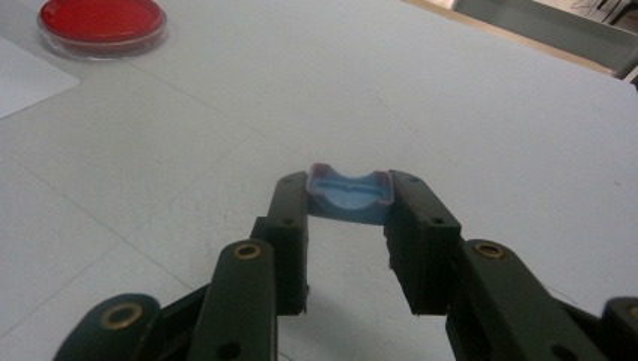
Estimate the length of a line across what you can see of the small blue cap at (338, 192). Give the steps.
Real span ≈ 2.3 cm
Opposite edges: (306, 188), (393, 200)
Apparent span = √((393 − 306)² + (200 − 188)²) = 88 px
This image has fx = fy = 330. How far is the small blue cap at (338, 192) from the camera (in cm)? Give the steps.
Distance from the camera = focal length × real span ÷ apparent span = 330 × 2.3 ÷ 88 = 8.6 cm
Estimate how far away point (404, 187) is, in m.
0.084
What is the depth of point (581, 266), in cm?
16.9
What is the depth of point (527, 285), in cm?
5.5
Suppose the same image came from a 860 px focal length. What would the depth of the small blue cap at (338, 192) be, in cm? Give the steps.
Distance from the camera = focal length × real span ÷ apparent span = 860 × 2.3 ÷ 88 = 22.5 cm
